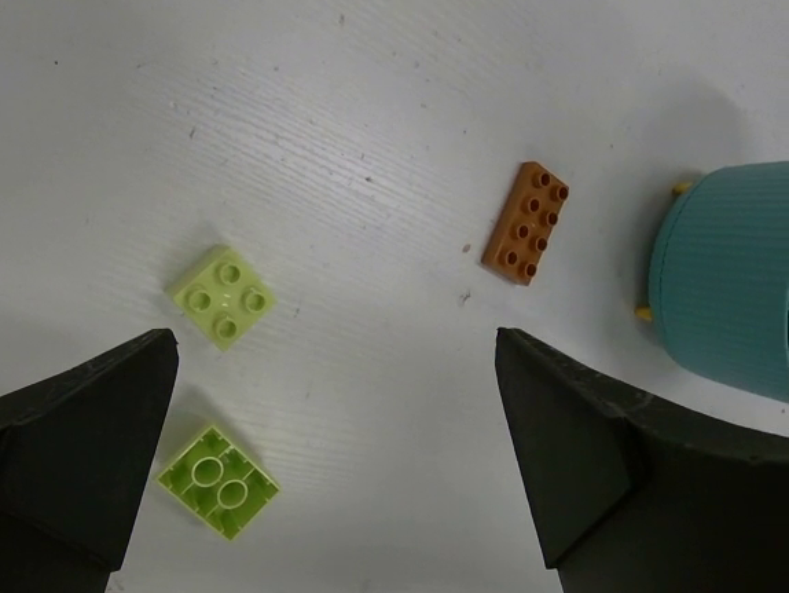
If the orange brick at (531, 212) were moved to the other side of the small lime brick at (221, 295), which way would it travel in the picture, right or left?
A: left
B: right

A: left

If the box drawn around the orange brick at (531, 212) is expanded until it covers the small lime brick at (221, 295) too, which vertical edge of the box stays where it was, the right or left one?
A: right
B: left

A: right

